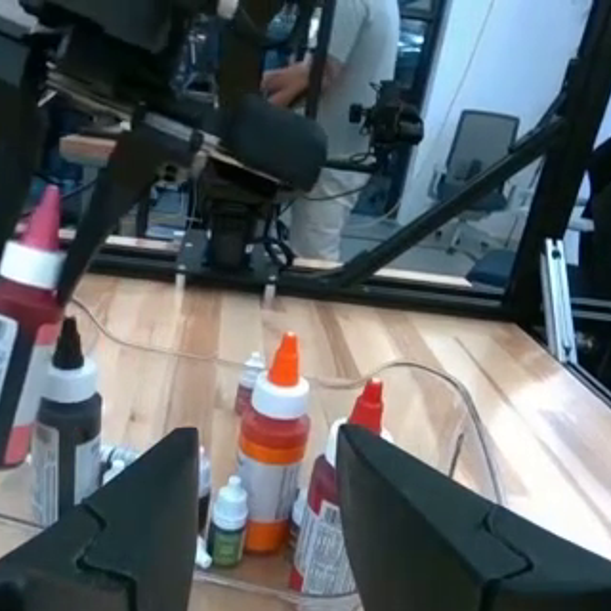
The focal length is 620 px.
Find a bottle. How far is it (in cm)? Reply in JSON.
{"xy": [273, 438], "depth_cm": 30.8}
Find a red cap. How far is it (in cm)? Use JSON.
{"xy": [367, 409], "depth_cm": 26.9}
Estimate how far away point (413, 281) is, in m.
0.825
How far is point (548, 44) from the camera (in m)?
4.057
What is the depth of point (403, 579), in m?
0.077
